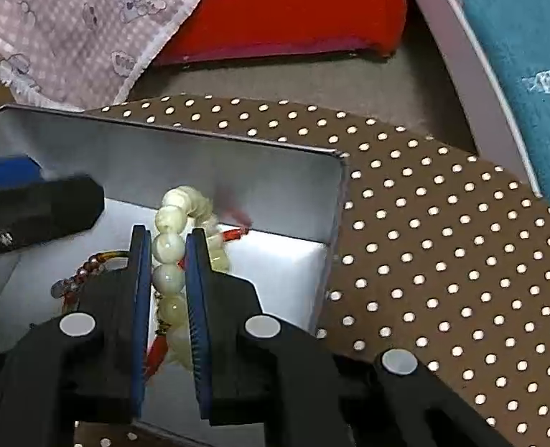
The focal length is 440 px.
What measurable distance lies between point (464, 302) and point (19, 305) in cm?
19.8

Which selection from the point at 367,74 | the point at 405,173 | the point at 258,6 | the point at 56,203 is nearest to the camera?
the point at 56,203

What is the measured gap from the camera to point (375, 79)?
1199 millimetres

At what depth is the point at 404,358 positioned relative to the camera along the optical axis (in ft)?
0.263

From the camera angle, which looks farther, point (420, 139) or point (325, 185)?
point (420, 139)

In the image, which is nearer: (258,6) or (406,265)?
(406,265)

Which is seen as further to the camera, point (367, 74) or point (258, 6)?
point (367, 74)

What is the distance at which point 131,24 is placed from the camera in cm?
92.2

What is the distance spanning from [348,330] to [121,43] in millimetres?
932

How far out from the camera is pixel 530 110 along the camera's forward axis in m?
0.577

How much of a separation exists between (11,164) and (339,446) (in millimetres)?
144

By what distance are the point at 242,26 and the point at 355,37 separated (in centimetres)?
31.6

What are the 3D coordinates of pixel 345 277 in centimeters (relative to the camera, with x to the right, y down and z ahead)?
(3.0, 2.4, 18.8)

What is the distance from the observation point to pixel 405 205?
0.202 metres

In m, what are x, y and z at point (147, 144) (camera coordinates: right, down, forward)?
(-0.046, -0.028, 0.153)

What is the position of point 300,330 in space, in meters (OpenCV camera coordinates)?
(0.006, 0.021, 0.088)

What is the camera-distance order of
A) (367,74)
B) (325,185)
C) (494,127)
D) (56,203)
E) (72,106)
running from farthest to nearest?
(367,74), (72,106), (494,127), (325,185), (56,203)

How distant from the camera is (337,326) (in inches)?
7.00

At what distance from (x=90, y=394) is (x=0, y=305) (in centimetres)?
14.7

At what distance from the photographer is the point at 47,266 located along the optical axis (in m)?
0.188

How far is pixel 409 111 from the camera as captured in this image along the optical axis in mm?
1143

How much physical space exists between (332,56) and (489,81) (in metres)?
0.673

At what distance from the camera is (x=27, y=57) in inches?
23.39
